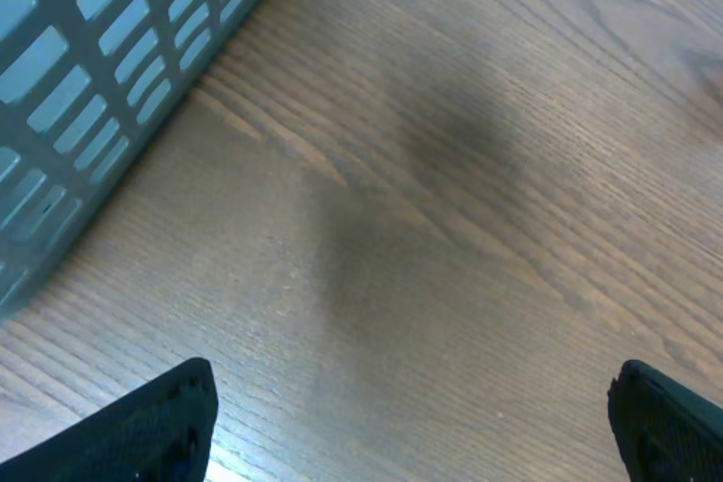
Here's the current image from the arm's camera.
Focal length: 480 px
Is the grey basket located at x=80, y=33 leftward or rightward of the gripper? Left.
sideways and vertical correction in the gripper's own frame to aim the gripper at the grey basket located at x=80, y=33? Left 108 millimetres / up 58 millimetres.
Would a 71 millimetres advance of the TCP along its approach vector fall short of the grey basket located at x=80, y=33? Yes.
